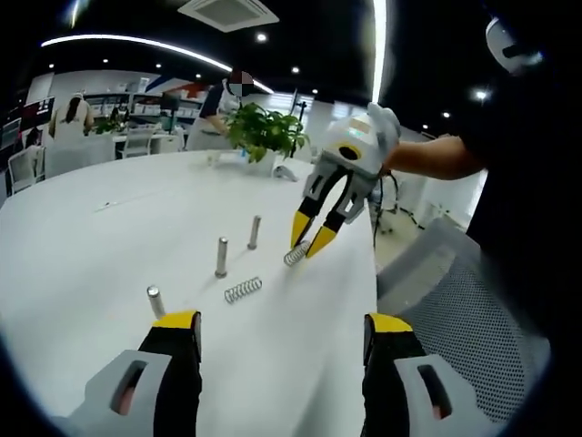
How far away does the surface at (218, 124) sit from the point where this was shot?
Somewhere near 120.2cm.

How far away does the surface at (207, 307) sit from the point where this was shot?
Somewhere near 19.2cm.

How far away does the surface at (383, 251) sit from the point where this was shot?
Somewhere near 232.3cm.

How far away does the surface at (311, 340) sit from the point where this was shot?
Somewhere near 18.6cm.

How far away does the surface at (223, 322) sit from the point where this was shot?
Somewhere near 18.0cm.

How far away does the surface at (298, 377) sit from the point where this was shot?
Somewhere near 14.1cm.

